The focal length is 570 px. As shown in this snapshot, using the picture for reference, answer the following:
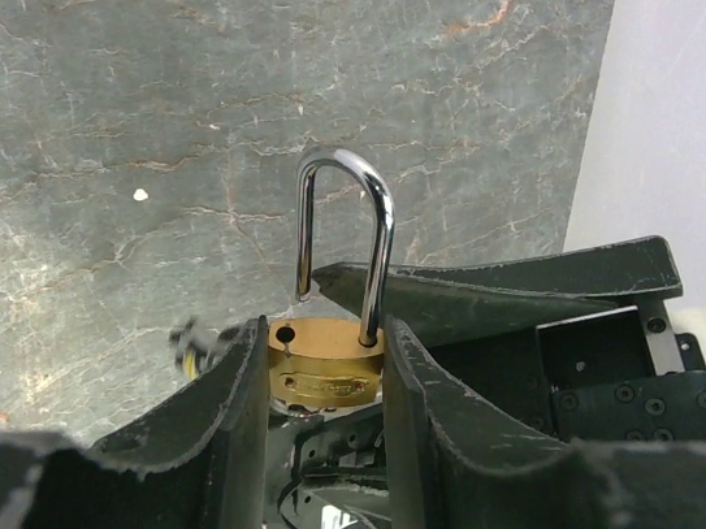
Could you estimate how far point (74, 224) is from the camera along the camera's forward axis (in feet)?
0.892

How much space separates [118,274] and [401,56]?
234 millimetres

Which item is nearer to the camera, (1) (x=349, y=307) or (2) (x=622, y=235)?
(1) (x=349, y=307)

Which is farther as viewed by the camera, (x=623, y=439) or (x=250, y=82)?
(x=250, y=82)

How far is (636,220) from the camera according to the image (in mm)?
604

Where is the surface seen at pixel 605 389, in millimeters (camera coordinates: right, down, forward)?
(85, 42, 192)

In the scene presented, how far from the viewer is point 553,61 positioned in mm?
508

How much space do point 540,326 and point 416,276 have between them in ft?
0.211

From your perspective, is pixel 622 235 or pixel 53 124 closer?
pixel 53 124

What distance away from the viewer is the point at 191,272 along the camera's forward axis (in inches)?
12.68

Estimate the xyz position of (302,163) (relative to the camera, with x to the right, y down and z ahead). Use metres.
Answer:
(-0.032, -0.064, 0.353)

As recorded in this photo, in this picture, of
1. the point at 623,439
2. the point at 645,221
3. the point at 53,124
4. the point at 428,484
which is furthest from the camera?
the point at 645,221

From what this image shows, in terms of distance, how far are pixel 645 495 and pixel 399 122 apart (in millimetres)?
387

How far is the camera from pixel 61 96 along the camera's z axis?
9.98 inches

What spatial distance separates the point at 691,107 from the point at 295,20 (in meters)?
0.431

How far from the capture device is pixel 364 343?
0.134m

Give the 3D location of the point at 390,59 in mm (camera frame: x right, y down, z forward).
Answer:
(25, -139, 380)

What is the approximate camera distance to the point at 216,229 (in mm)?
326

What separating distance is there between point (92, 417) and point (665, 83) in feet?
1.939

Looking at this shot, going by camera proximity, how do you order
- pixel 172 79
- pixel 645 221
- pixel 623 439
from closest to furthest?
1. pixel 623 439
2. pixel 172 79
3. pixel 645 221

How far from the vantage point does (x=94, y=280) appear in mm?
285

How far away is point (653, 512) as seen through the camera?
32 mm

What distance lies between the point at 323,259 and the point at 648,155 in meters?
0.399
